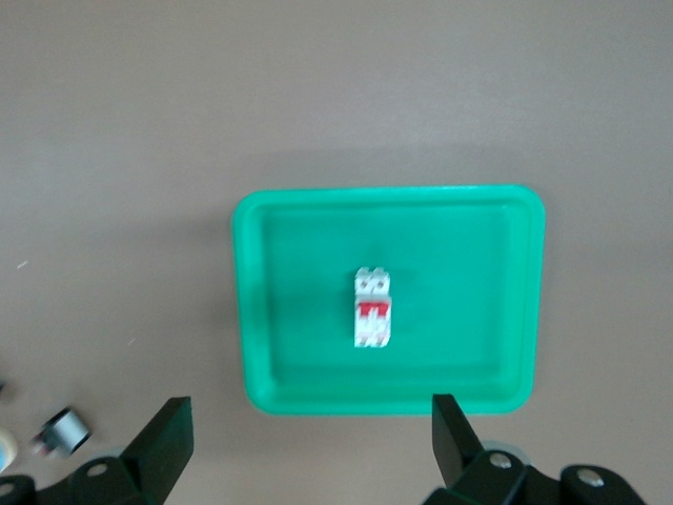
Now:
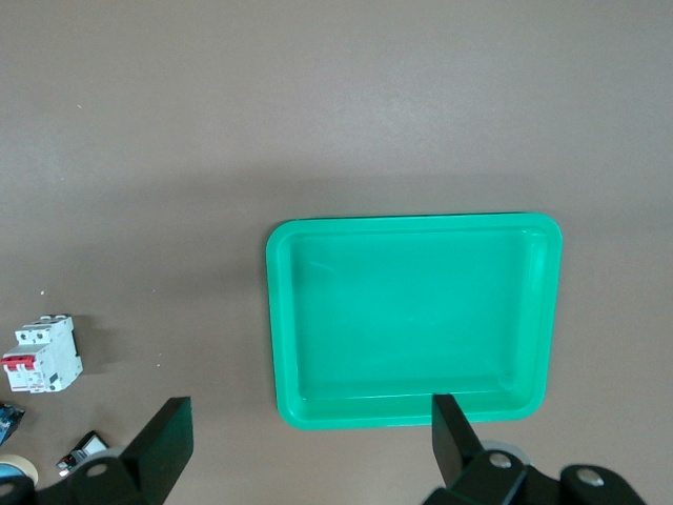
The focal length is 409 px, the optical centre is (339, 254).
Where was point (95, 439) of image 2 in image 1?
[70, 414]
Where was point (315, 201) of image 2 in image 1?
[286, 174]
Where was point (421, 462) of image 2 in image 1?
[401, 458]
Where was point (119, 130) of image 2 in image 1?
[96, 104]
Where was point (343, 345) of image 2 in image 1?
[316, 326]
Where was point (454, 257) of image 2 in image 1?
[431, 234]
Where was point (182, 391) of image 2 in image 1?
[155, 373]
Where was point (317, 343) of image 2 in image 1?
[289, 323]
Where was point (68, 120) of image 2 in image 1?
[49, 94]
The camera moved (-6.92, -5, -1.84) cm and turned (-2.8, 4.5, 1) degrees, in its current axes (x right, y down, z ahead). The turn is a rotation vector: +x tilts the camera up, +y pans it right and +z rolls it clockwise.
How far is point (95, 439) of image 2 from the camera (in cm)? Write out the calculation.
In image 1: (70, 414)
Lens distortion: small
Corrected for the turn = (70, 414) rotated by (2.8, -4.5, -1) degrees = (30, 405)
Disparity in x = 30 - 95 = -65 px
Pixels from centre = 30 - 339 = -309 px
Depth = (focal length * move right - pixels from centre * move ahead) / disparity = (409 * (-6.92) - (-309) * (-1.84)) / (-65) = (-2830.28 - 568.56) / (-65) = -3398.84 / (-65) = 52.3 cm
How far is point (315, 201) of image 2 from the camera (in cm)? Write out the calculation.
In image 1: (286, 174)
Lens distortion: small
Corrected for the turn = (286, 174) rotated by (2.8, -4.5, -1) degrees = (251, 153)
Disparity in x = 251 - 315 = -64 px
Pixels from centre = 251 - 339 = -88 px
Depth = (focal length * move right - pixels from centre * move ahead) / disparity = (409 * (-6.92) - (-88) * (-1.84)) / (-64) = (-2830.28 - 161.92) / (-64) = -2992.2 / (-64) = 46.8 cm
